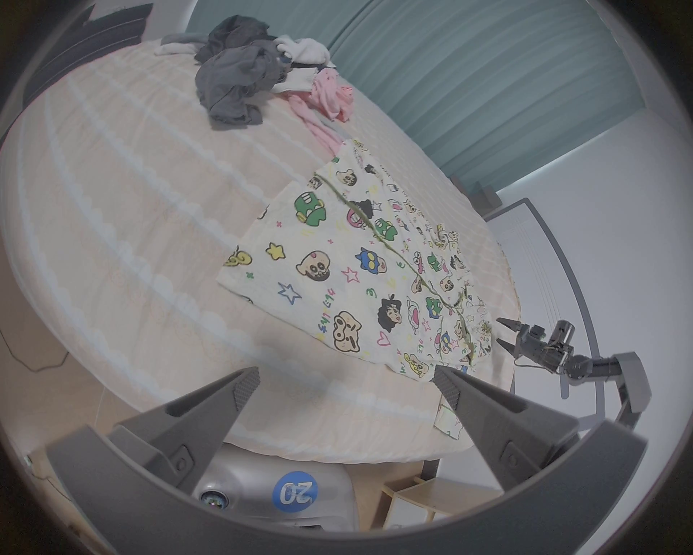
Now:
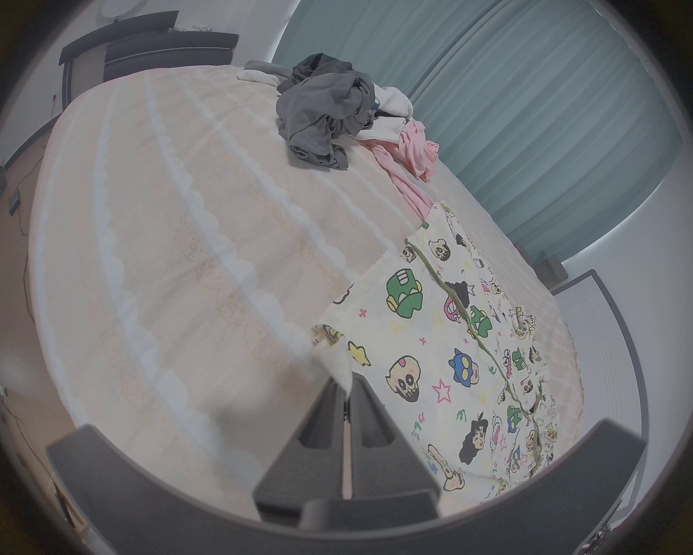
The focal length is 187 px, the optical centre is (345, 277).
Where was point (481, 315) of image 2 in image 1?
[387, 224]
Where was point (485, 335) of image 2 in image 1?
[391, 239]
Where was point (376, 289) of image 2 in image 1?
[287, 207]
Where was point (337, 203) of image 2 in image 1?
[254, 153]
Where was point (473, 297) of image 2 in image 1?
[379, 212]
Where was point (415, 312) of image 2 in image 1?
[321, 222]
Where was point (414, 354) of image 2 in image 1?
[323, 249]
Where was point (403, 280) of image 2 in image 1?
[307, 200]
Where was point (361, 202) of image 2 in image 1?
[275, 148]
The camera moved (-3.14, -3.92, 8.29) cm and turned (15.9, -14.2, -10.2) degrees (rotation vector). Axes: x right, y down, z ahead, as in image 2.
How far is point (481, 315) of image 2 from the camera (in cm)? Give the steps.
Match in image 1: (387, 224)
Lens distortion: too large to triangulate
Depth by eye ≈ 23.4 cm
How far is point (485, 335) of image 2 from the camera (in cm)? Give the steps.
Match in image 1: (391, 239)
Lens distortion: too large to triangulate
Depth by eye ≈ 21.7 cm
